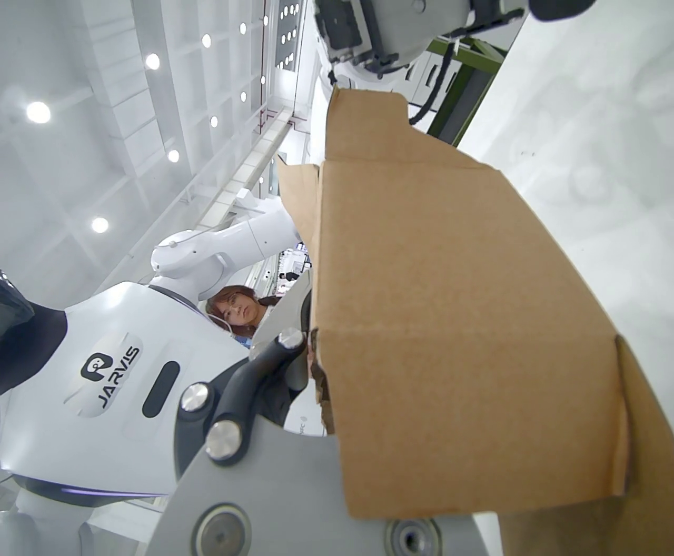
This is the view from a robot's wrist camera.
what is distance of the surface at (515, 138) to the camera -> 1.1 feet
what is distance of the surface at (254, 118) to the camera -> 20.3 feet
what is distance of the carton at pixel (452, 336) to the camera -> 0.2 feet
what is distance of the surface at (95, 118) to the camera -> 11.5 feet
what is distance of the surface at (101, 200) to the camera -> 12.6 feet
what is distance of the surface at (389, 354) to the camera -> 0.2 feet
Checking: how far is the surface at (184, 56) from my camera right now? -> 13.2 feet
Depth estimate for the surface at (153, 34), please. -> 11.9 feet
